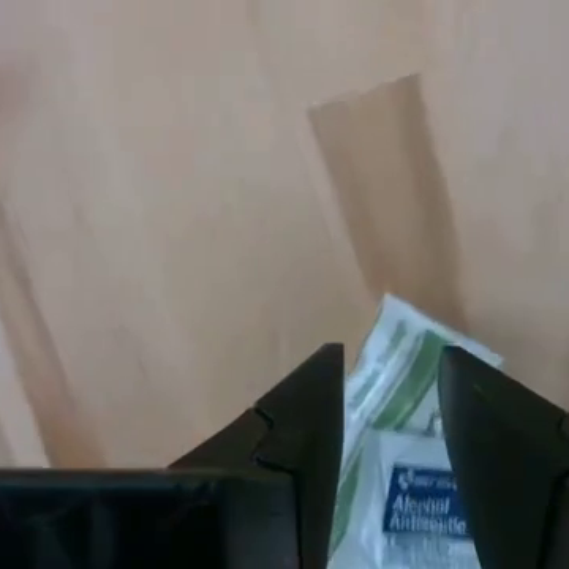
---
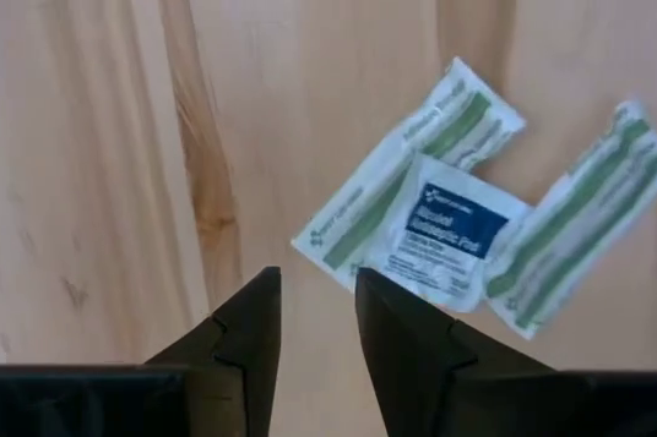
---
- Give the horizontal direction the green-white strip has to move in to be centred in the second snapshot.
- left
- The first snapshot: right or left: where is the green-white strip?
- right
